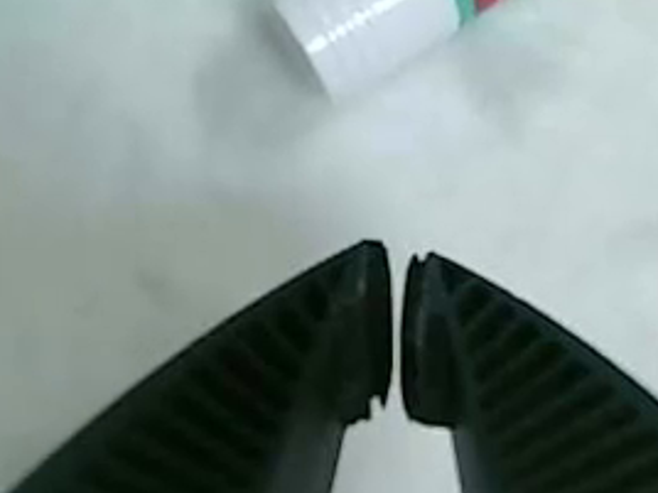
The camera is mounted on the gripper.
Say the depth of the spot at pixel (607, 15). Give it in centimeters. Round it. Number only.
16
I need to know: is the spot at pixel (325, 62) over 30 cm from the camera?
No.
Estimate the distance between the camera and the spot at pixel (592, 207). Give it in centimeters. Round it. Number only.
16
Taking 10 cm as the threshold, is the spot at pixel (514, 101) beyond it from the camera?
Yes.
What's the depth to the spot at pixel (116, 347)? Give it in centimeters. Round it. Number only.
16
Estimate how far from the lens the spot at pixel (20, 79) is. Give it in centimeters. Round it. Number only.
16
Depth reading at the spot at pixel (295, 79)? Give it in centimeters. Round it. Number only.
16
